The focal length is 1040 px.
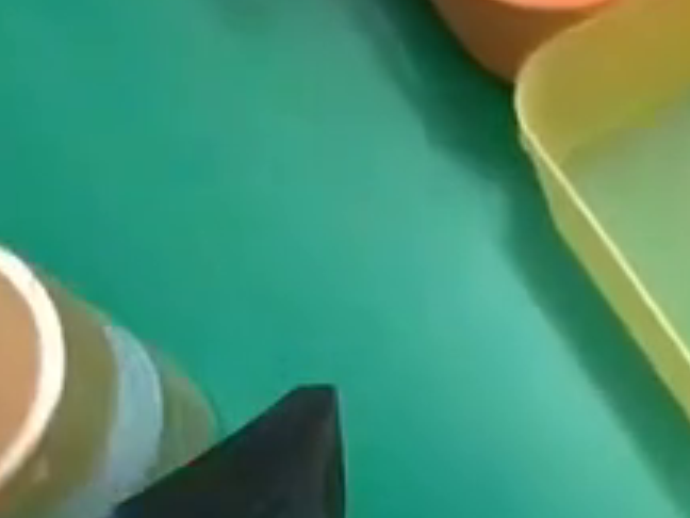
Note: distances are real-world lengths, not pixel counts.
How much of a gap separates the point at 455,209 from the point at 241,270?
6.9cm

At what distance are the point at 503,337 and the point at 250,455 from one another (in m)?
0.230

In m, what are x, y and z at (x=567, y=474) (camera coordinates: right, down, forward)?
(0.064, 0.062, 0.296)

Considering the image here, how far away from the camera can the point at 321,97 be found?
349mm

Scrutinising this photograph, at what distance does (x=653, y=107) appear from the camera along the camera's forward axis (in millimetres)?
318

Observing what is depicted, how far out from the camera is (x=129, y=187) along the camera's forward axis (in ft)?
1.147

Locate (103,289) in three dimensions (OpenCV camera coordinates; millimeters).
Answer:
(-74, 9, 340)

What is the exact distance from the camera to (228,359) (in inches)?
12.79

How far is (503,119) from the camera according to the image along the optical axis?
0.335 metres

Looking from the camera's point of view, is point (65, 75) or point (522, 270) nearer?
point (522, 270)

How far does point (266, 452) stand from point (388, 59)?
27.3 centimetres

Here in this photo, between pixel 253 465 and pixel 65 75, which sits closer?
pixel 253 465

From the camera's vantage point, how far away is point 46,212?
0.352 m

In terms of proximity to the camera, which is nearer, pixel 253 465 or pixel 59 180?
pixel 253 465

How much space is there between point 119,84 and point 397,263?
0.378 feet

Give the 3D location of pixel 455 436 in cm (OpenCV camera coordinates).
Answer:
(3.3, 5.2, 30.5)

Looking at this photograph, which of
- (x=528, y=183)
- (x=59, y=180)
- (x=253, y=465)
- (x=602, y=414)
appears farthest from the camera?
(x=59, y=180)

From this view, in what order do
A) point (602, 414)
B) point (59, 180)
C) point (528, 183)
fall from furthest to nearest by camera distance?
point (59, 180), point (528, 183), point (602, 414)

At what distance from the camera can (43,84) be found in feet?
1.207

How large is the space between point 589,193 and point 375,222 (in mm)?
68

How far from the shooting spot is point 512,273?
1.043 feet

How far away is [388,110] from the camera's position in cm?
34.3
